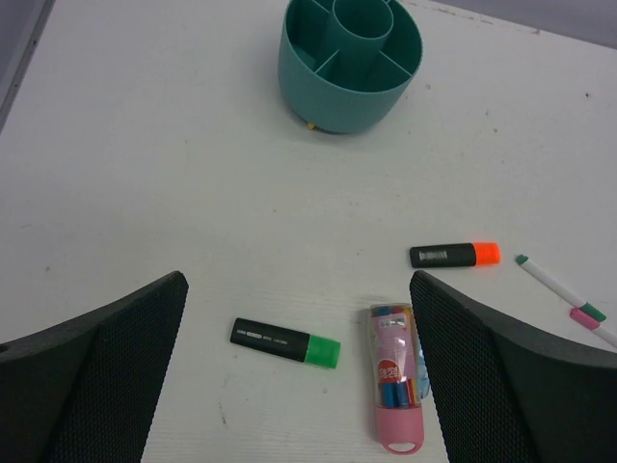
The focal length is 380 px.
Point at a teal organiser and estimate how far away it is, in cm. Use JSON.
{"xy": [350, 53], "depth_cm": 36.9}
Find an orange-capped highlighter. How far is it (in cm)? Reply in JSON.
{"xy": [466, 255], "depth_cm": 41.9}
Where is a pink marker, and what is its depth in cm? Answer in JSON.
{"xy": [576, 313], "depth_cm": 43.6}
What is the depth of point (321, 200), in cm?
42.2
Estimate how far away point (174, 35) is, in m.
0.450
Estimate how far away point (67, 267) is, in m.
0.351
